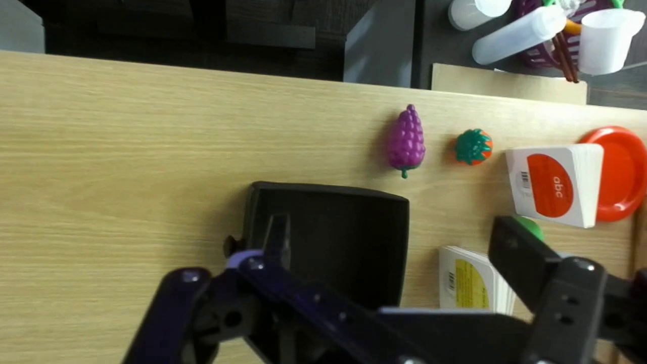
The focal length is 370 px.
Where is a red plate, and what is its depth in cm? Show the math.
Position in the image: (621, 172)
Edges: (608, 126), (629, 215)
Size in the image = sqrt((629 - 608)^2 + (215 - 126)^2) = 91 px
Physical size: about 13.9 cm
Depth = focal length * physical size / size in the image = 370 * 13.9 / 91 = 56.5 cm
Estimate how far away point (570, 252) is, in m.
0.539
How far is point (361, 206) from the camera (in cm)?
44.4
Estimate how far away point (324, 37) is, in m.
1.250
